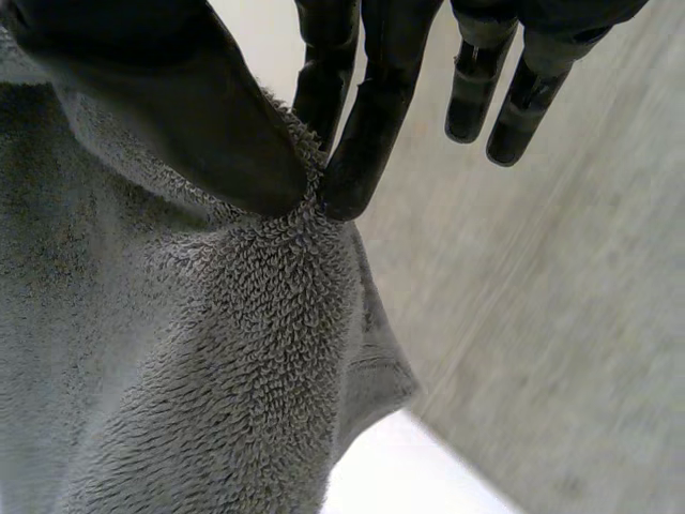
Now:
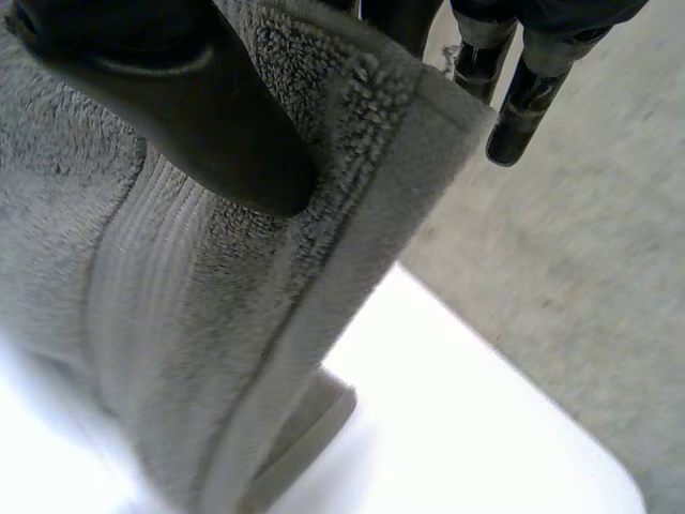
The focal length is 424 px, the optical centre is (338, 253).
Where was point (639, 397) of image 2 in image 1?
out of view
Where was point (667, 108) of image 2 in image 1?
out of view
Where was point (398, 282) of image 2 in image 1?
out of view
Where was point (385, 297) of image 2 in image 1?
out of view
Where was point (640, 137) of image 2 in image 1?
out of view
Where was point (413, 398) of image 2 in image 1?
out of view
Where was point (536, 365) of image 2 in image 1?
out of view
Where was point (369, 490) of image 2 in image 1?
out of view
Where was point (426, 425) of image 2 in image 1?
out of view
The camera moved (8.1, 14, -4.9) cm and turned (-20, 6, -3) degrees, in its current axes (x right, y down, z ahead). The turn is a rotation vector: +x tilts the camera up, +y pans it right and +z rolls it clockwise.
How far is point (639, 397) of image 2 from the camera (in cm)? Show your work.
Match in image 1: out of view, so can't triangulate
Depth by eye: about 56.2 cm
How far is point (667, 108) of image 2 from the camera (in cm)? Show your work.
Match in image 1: out of view, so can't triangulate
Depth by eye: about 51.3 cm
